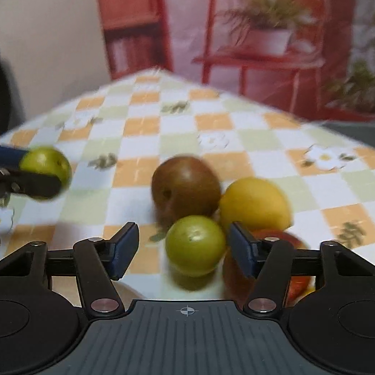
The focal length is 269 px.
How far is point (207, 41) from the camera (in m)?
0.773
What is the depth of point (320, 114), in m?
0.924
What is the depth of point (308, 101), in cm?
89.1
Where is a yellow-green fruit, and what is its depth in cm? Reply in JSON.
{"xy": [195, 245], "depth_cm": 18.8}
